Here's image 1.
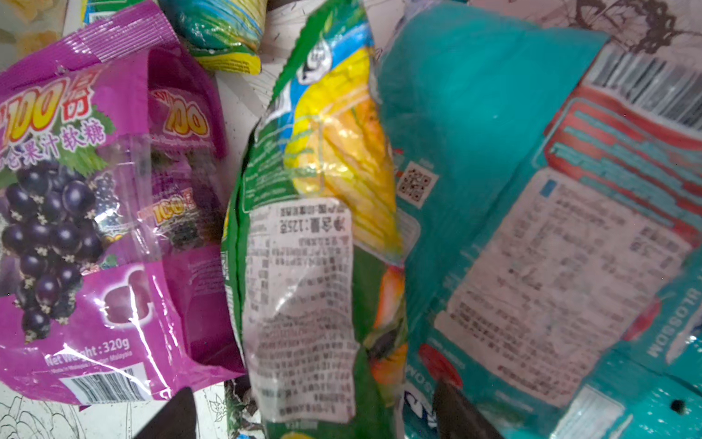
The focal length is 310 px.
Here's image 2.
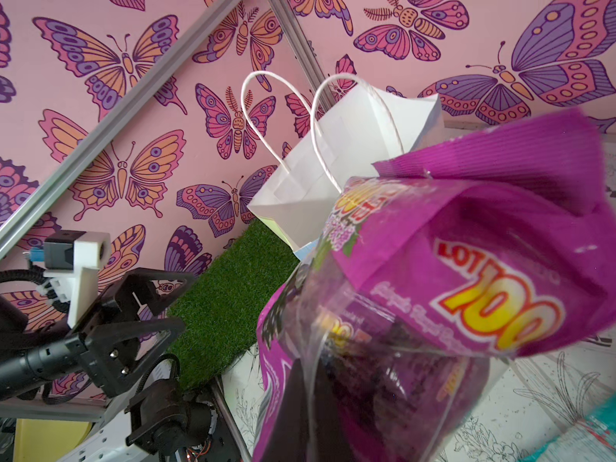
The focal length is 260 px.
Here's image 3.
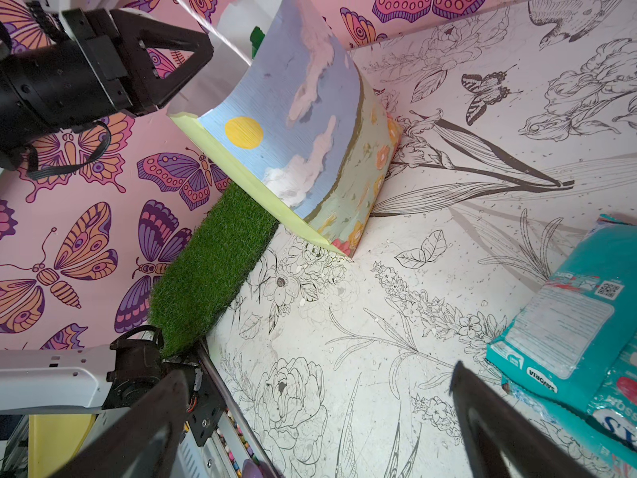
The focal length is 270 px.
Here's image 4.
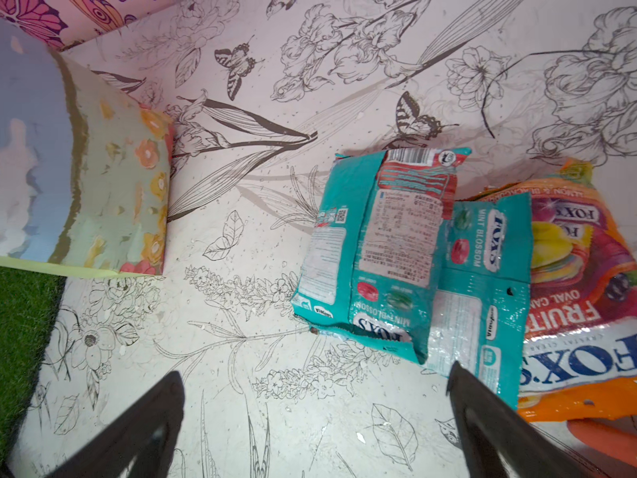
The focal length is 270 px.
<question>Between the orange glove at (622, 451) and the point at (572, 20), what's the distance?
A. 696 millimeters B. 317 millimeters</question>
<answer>B</answer>
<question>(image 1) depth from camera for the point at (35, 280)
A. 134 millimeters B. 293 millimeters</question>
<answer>A</answer>
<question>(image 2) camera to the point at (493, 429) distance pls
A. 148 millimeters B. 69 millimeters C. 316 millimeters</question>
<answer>C</answer>
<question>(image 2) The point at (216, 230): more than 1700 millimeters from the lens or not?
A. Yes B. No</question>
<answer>B</answer>
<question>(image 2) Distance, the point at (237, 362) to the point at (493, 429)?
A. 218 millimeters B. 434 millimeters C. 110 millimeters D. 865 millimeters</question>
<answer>B</answer>
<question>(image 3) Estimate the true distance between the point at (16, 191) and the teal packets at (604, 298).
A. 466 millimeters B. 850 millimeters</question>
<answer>B</answer>
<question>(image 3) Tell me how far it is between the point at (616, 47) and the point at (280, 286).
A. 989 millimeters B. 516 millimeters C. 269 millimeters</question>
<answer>B</answer>
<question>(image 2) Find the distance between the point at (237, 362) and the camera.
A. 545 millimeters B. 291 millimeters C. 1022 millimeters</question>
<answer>A</answer>
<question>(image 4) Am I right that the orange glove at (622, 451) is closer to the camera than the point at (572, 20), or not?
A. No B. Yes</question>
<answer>B</answer>
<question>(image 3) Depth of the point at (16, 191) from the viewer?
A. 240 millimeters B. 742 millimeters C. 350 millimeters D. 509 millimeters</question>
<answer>D</answer>
